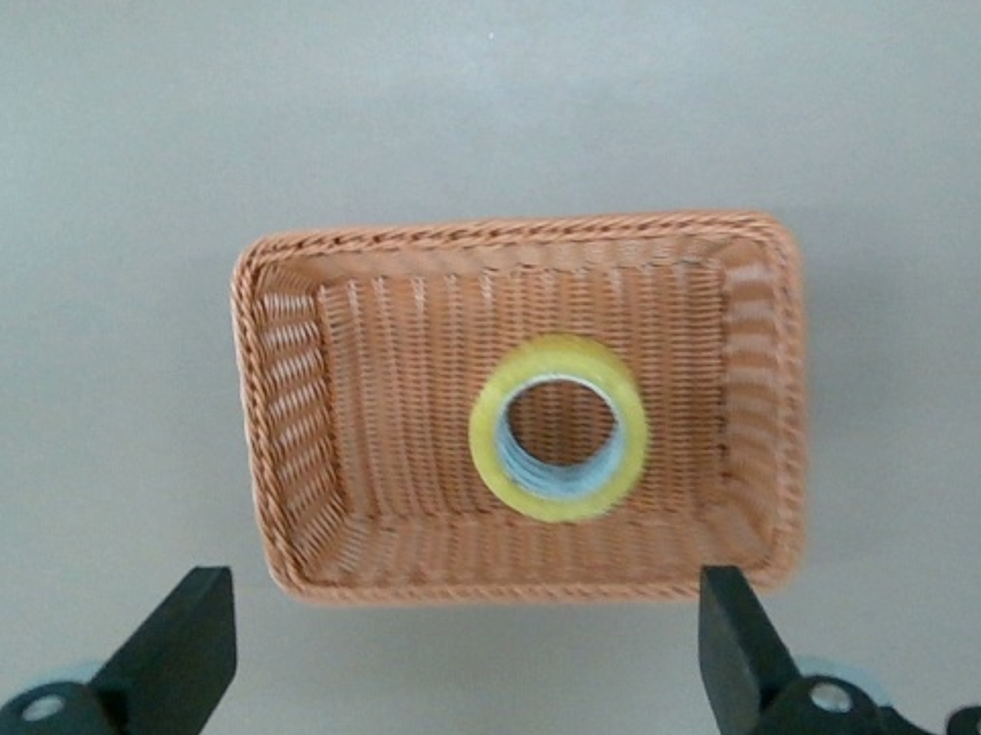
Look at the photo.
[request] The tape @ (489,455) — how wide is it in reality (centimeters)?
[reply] 11.4 centimeters
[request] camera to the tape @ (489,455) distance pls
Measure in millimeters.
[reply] 496 millimeters
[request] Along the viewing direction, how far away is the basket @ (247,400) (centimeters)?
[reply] 49.1 centimeters
